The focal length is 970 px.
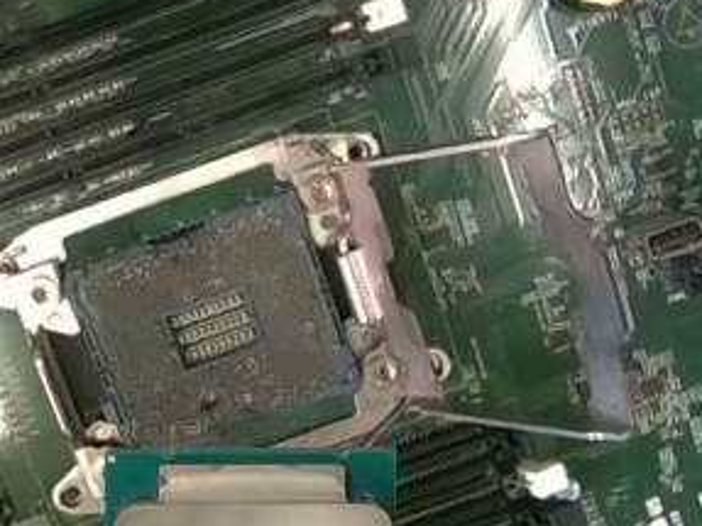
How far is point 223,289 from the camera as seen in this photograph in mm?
232

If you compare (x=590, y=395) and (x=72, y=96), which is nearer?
(x=72, y=96)

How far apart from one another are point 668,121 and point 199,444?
0.453ft

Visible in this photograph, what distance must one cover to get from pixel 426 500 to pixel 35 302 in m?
0.108

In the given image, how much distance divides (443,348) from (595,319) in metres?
0.039

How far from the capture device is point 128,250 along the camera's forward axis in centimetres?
22.6

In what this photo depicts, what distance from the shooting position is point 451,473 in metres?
0.248

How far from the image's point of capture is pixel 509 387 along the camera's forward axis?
0.830ft

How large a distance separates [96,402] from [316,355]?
0.055 metres

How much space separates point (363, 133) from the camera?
0.234 meters

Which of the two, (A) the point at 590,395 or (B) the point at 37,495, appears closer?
(B) the point at 37,495

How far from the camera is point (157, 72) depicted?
22.1 centimetres

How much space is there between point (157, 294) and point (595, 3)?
0.123 metres

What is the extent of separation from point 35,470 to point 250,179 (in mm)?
89

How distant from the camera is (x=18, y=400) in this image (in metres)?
0.229

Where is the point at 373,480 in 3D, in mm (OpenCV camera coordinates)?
(3, 35, 160)

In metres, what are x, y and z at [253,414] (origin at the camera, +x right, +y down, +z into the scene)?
(-0.024, 0.037, 0.239)

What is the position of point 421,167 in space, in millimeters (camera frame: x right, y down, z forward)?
(16, -23, 239)

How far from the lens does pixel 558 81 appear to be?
0.242 meters

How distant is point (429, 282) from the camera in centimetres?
24.5

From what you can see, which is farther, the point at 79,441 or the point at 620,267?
the point at 620,267
